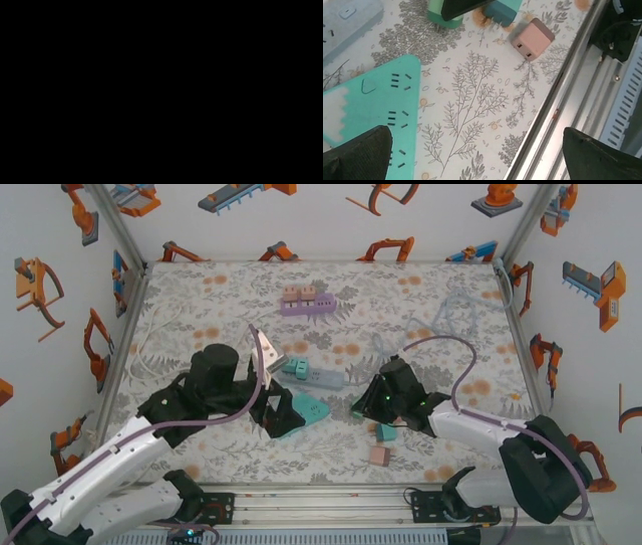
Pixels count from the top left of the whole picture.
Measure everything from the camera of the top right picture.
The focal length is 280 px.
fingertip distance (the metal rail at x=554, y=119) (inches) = 10.6
